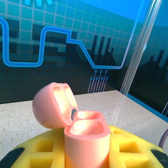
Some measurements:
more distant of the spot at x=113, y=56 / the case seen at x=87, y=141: spot at x=113, y=56
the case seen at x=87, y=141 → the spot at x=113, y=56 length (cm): 70.2
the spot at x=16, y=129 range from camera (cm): 40.1
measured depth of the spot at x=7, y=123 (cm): 41.2
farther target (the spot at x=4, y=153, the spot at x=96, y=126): spot at x=4, y=153
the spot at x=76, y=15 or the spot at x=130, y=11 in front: spot at x=76, y=15
